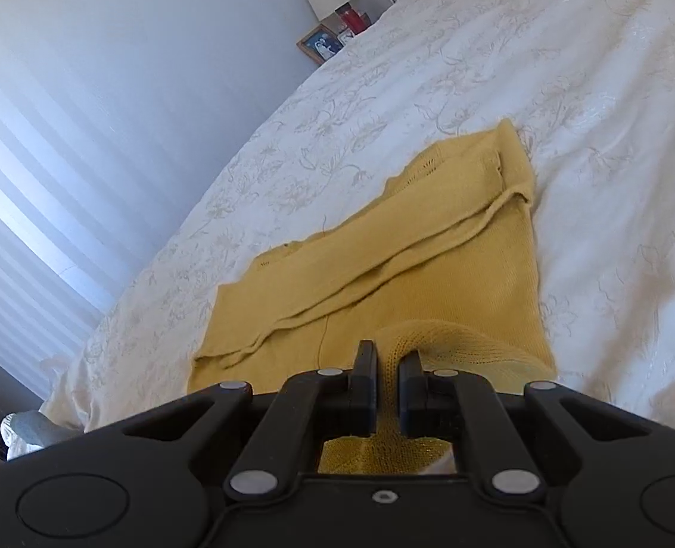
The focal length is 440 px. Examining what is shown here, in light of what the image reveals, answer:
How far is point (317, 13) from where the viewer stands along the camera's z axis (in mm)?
1578

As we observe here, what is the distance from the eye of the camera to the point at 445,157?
1.392ft

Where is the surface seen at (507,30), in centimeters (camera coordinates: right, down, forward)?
(22.3, -33.1, 50.4)

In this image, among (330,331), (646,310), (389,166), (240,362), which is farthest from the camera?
(389,166)

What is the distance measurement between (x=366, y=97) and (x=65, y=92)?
48.67 inches

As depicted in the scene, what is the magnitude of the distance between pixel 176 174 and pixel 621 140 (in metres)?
1.524

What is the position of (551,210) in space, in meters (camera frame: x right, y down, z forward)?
(0.150, -0.044, 0.286)

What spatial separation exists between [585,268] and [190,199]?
1.536m

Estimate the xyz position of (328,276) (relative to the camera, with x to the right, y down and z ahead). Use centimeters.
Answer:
(-0.9, 0.2, 43.1)

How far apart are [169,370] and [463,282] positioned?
0.431 m

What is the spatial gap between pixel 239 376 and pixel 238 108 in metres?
1.436

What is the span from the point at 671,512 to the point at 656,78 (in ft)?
1.272

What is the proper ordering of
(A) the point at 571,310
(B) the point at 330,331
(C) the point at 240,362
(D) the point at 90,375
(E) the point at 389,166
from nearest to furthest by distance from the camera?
(A) the point at 571,310
(B) the point at 330,331
(C) the point at 240,362
(E) the point at 389,166
(D) the point at 90,375

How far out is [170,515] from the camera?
5.1 cm

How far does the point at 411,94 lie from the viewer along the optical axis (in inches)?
22.81

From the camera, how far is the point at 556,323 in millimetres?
227

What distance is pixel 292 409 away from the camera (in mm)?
82

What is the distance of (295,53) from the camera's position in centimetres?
170.7

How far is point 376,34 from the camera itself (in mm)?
964

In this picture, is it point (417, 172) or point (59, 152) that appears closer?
point (417, 172)

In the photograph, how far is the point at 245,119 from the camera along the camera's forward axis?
1.644 metres

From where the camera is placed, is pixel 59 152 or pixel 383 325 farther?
pixel 59 152

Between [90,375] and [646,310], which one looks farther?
[90,375]
